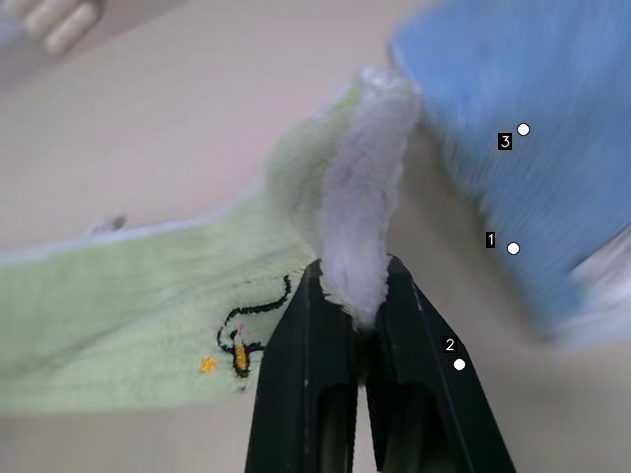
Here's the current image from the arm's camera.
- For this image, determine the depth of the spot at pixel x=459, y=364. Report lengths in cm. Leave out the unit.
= 6.3
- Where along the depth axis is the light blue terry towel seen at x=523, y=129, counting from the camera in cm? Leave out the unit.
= 14.9
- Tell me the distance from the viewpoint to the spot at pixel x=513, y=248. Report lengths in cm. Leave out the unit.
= 14.7
